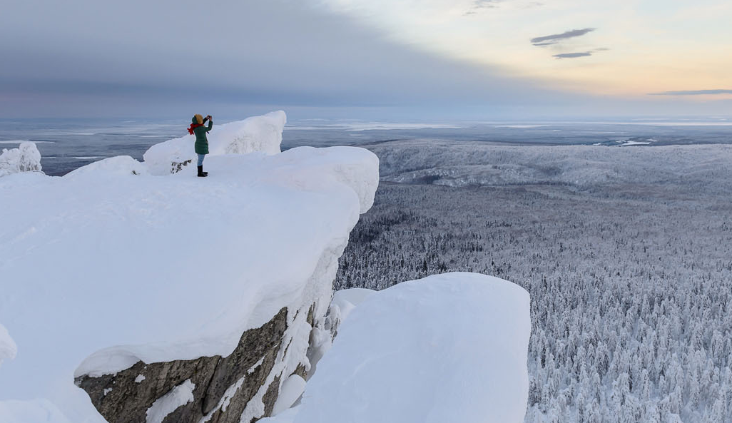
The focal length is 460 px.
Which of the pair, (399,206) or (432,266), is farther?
(399,206)

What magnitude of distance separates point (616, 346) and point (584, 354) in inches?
65.5

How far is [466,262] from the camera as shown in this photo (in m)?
35.9

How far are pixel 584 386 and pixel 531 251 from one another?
22.8 m

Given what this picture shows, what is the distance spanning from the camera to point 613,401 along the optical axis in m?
14.9

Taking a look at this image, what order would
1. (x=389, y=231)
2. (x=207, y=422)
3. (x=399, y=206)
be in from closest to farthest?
(x=207, y=422) < (x=389, y=231) < (x=399, y=206)

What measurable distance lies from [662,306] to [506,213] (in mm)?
33152

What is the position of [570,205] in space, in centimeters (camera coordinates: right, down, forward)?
(2657, -67, 5866)

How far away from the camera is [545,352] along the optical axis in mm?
19123

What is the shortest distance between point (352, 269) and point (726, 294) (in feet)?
74.9

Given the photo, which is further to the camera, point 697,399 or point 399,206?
point 399,206

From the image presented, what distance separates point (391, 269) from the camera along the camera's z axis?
33565 millimetres

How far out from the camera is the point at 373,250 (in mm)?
40597

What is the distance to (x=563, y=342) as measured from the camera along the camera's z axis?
19.5 m

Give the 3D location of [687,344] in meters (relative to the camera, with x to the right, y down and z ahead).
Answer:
(13.79, 5.73, 19.08)

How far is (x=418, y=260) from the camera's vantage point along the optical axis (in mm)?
36575

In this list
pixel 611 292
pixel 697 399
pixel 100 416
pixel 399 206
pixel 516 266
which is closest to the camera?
pixel 100 416

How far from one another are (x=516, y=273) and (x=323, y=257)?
23630 millimetres

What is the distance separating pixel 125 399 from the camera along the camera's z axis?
6.68 meters

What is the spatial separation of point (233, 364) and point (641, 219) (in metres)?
51.6

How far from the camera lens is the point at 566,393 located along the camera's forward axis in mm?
15460

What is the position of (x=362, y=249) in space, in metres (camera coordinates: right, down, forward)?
(-0.28, 3.46, 41.28)

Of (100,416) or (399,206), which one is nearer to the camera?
(100,416)
